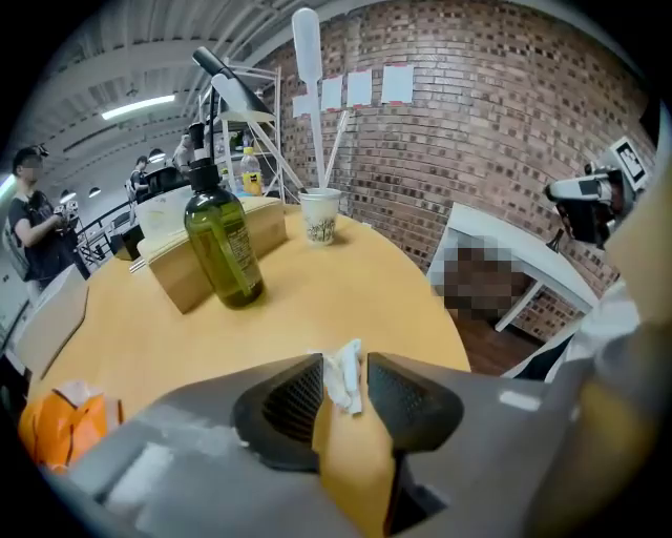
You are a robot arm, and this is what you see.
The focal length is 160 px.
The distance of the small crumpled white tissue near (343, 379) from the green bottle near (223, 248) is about 16 centimeters.
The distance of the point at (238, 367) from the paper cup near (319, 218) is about 24 centimeters.
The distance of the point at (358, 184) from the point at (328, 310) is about 132 centimeters.
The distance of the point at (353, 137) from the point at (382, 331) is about 144 centimeters.
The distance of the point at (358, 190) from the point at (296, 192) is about 84 centimeters.
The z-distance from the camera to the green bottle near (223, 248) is 13 centimeters.
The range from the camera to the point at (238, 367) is 12 centimeters.
